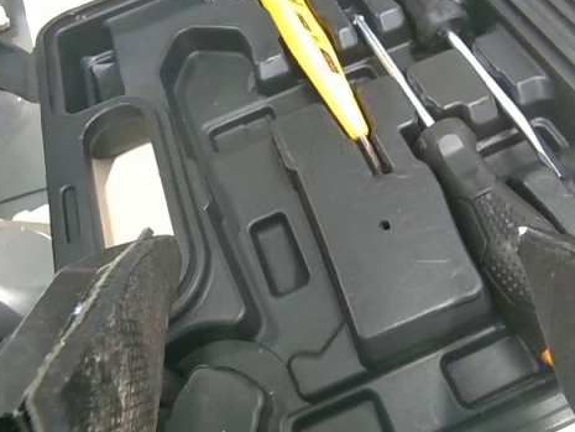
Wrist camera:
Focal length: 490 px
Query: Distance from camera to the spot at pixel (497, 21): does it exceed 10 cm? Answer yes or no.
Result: Yes.
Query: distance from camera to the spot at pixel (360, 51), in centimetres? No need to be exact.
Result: 20 cm.
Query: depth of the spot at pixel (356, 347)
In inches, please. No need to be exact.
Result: 6 in.
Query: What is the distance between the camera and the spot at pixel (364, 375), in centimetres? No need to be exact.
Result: 14 cm.
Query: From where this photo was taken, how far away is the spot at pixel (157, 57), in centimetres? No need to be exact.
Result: 21 cm.
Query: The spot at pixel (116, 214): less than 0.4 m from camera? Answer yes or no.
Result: Yes.
